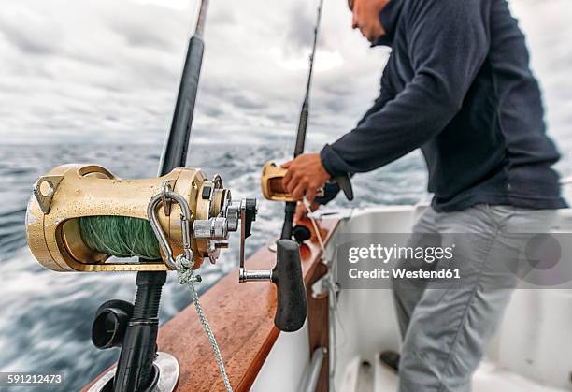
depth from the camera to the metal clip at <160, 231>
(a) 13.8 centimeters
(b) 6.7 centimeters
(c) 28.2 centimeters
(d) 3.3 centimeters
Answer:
c
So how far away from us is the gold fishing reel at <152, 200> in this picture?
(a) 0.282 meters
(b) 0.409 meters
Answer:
a
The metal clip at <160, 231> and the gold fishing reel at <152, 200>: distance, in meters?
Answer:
0.024 meters
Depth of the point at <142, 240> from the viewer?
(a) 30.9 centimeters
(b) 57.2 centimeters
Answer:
a
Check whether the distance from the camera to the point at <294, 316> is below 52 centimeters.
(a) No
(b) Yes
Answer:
b
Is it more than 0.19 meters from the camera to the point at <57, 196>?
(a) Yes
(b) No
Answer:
a
